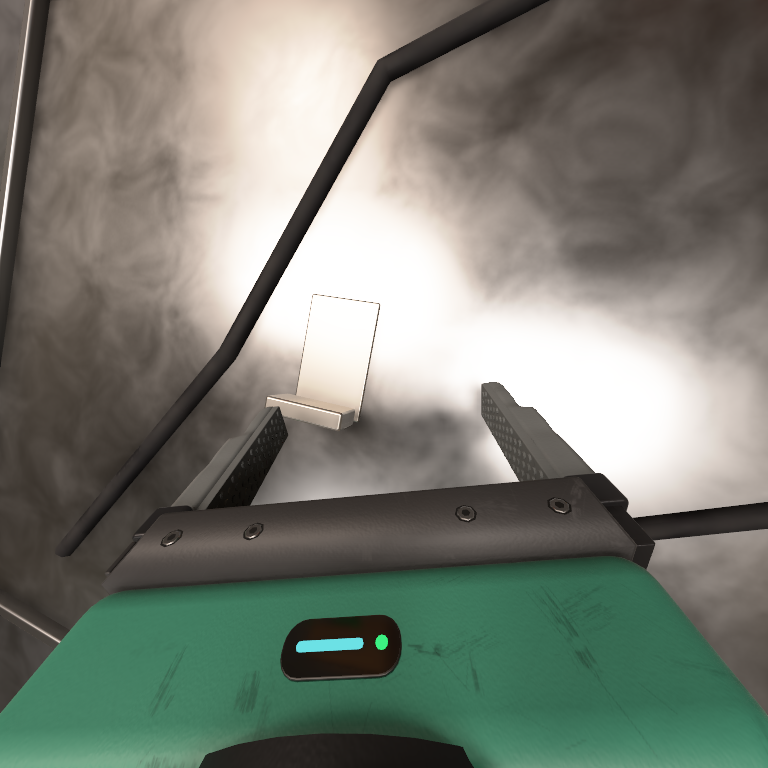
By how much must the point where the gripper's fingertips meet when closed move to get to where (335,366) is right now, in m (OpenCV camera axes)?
(-0.034, -0.028, 0.053)

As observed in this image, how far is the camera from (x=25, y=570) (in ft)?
0.995

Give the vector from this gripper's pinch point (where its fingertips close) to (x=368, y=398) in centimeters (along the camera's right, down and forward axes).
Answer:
(-0.9, -0.4, 5.1)

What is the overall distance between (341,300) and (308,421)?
0.092 metres

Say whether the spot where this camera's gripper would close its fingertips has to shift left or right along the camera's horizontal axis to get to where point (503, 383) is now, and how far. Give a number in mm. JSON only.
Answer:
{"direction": "right", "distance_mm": 81}

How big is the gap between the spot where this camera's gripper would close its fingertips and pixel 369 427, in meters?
0.055

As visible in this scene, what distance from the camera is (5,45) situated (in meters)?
0.320

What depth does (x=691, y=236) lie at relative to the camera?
0.553 ft

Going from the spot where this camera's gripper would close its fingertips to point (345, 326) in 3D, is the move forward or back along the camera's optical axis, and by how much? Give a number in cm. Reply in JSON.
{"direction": "forward", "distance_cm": 5.0}

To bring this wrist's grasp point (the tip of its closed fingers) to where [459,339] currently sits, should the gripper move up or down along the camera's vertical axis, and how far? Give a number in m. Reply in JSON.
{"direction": "up", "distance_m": 0.045}

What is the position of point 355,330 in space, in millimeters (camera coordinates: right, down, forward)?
(-21, -39, 213)

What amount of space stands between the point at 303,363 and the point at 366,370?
0.050 metres

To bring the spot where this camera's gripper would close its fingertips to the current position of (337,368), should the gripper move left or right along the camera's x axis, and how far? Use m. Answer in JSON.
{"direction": "left", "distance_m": 0.032}

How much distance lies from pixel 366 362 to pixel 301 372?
0.052m

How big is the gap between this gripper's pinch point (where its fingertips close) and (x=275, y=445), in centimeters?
5.8

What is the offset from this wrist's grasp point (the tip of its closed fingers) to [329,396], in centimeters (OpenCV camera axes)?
(-3.9, -0.5, 5.4)

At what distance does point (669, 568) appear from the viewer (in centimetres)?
17.5

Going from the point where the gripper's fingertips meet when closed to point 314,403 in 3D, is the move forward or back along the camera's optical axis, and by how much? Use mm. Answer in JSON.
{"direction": "forward", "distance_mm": 28}

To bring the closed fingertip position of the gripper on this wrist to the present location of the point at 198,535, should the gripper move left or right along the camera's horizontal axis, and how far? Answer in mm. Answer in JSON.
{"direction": "left", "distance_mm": 43}

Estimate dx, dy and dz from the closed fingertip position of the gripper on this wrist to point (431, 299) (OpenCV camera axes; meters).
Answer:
(0.035, -0.073, 0.039)
